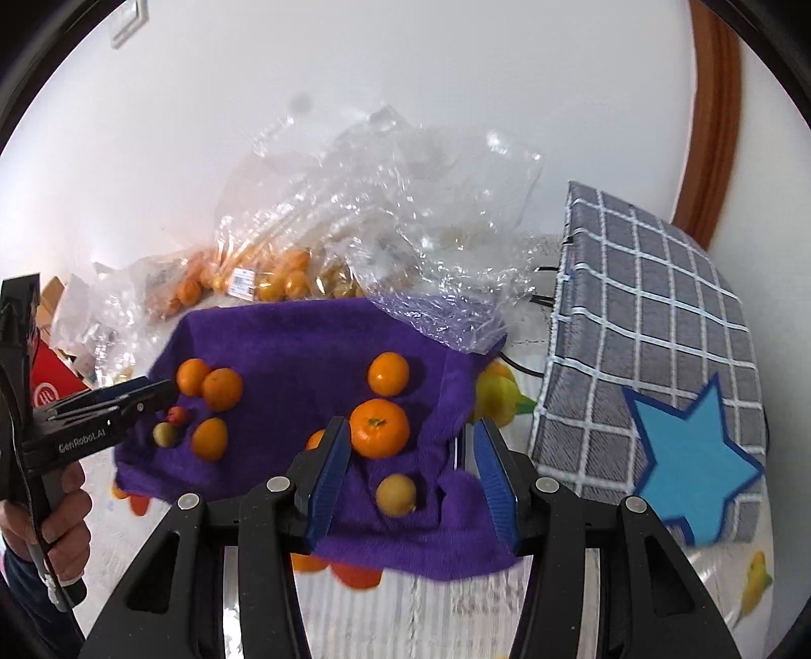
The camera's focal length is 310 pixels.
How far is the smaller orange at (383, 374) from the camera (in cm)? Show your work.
Actual size ≈ 3.3 cm
Edges: (367, 374), (409, 374)
Size in the image = 409 - 367 = 42 px
Distance from the camera = focal length * actual size / size in the image = 310 * 3.3 / 42 = 24.4 cm
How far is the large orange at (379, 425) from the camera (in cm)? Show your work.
Actual size ≈ 4.1 cm
Edges: (377, 399), (382, 457)
Size in the image = sqrt((382 - 377)^2 + (457 - 399)^2) = 58 px
Distance from the camera = focal length * actual size / size in the image = 310 * 4.1 / 58 = 21.9 cm
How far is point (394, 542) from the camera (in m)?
0.154
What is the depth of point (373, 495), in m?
0.198
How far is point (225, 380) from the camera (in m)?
0.249
